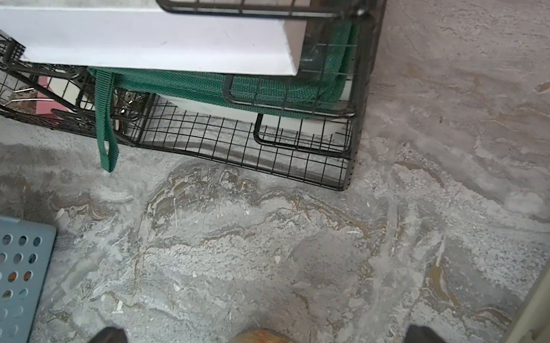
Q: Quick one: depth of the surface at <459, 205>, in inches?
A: I'd estimate 10.1 inches.
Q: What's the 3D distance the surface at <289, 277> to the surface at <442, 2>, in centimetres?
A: It comes to 26.8 centimetres.
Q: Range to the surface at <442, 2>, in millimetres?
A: 297 millimetres from the camera.
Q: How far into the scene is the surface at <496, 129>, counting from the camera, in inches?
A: That's 10.3 inches.
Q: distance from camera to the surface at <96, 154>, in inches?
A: 14.1 inches or so.
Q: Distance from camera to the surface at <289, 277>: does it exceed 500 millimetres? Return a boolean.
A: false
